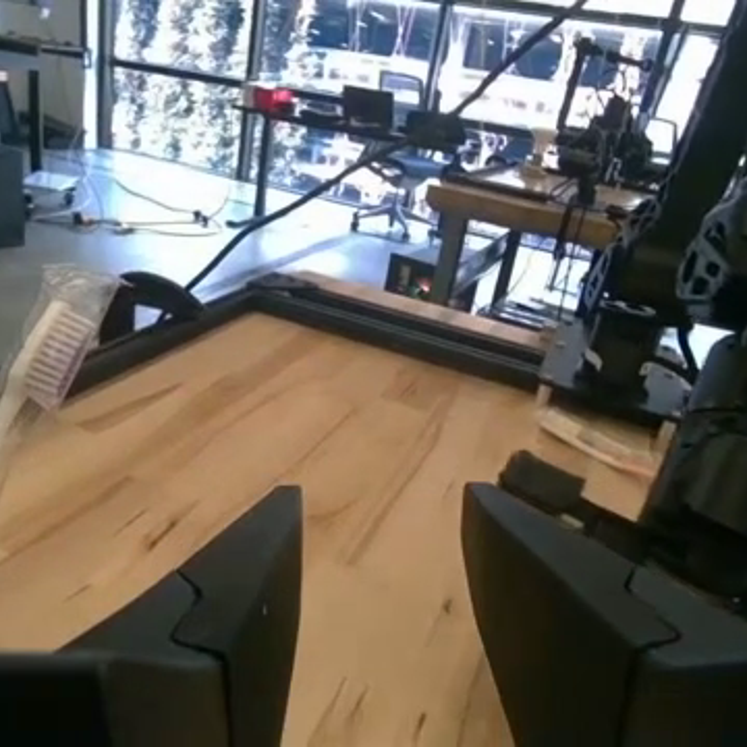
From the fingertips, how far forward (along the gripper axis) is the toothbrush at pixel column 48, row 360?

3.9 inches forward.

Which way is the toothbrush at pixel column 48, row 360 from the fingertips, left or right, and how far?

Maybe 3.8 inches left.

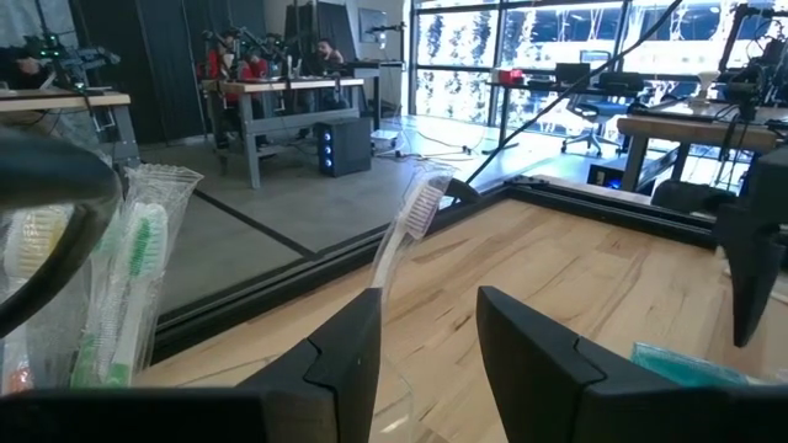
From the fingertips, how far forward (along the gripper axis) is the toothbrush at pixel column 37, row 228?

1.9 inches forward.

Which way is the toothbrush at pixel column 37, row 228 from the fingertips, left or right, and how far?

Maybe 6.0 inches left.

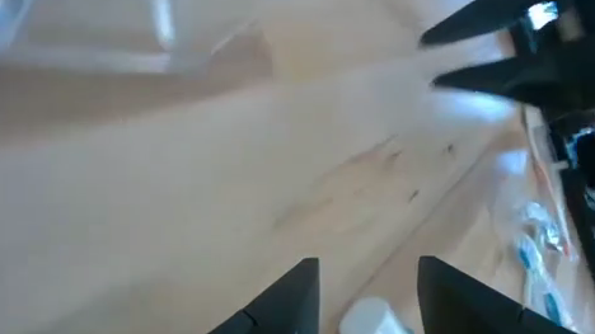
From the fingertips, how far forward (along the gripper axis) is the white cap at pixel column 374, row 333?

1.5 inches forward.

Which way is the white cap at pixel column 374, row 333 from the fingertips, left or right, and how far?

Maybe 0.2 inches right.

